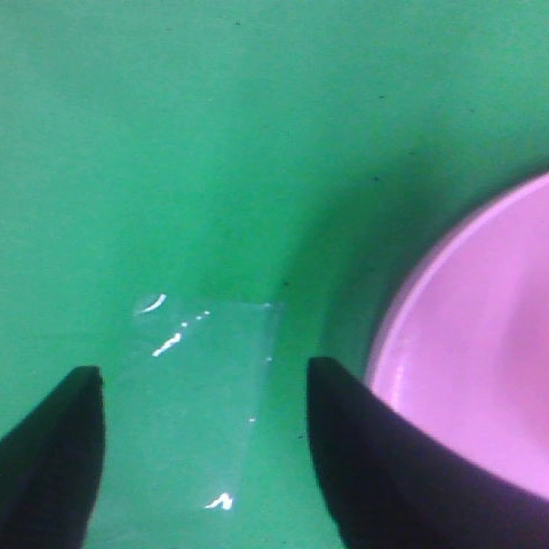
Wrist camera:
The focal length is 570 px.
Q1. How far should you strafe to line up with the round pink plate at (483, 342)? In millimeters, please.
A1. 111 millimeters to the right.

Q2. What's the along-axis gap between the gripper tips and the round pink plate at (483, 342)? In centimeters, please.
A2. 8.9 centimeters.

